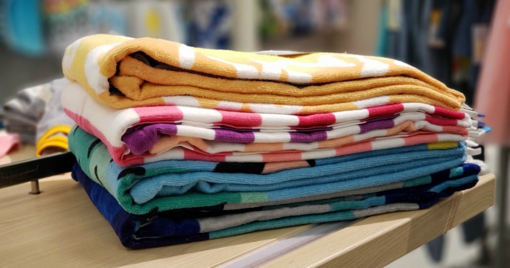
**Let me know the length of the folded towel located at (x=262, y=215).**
35.0 cm

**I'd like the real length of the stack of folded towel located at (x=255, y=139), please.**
38.0 cm

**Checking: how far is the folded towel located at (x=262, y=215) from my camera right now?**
71.0 cm

